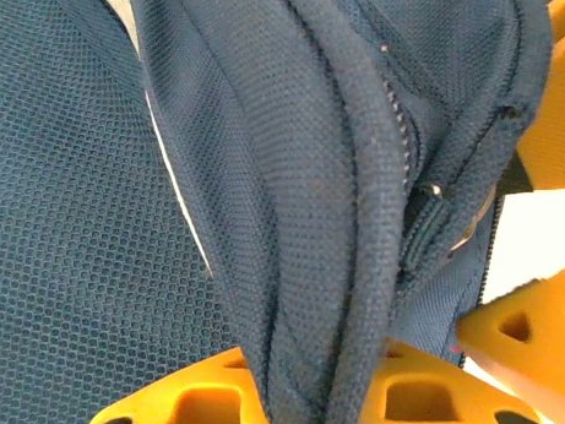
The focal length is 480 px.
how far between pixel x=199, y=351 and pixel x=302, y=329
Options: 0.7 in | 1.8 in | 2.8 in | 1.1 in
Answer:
2.8 in
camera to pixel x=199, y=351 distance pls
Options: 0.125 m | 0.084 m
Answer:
0.125 m
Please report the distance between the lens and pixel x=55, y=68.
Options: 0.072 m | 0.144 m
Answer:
0.144 m
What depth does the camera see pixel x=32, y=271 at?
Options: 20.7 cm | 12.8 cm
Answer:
12.8 cm
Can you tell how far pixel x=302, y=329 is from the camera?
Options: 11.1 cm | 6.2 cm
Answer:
6.2 cm
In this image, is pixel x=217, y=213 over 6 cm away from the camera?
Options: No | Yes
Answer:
Yes
